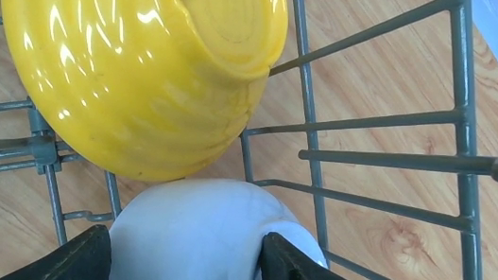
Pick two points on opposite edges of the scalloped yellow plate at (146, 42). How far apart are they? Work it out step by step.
True size: about 8.6 cm
Edge pixels: (18, 72), (267, 72)
Apparent size = 267 - 18 = 249 px
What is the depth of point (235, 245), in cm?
14.3
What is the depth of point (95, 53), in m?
0.129
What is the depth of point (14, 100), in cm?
22.5
